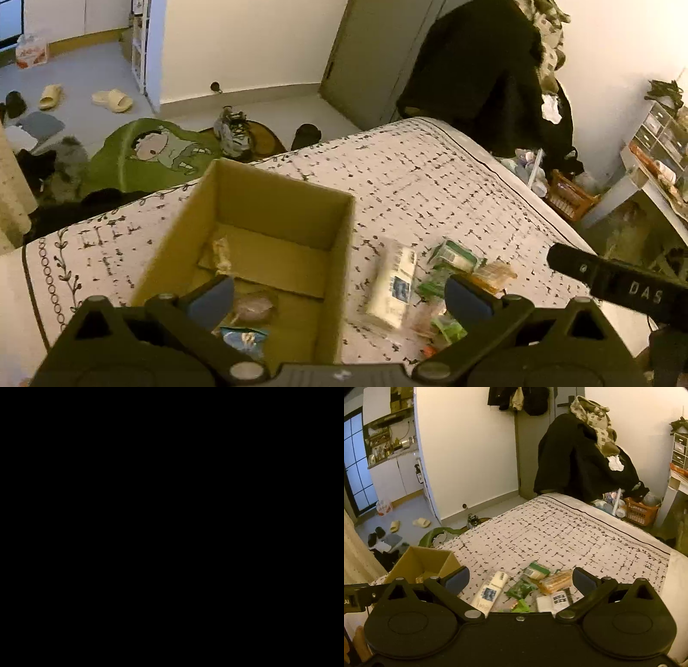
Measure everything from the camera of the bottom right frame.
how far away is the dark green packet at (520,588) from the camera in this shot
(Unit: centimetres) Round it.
32 cm
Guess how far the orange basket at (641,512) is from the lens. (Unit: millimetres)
476 mm
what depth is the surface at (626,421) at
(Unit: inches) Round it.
25 in
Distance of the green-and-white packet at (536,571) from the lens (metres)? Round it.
0.36 m
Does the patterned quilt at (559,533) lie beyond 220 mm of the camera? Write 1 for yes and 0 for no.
1
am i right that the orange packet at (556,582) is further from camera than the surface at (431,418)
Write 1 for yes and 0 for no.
0
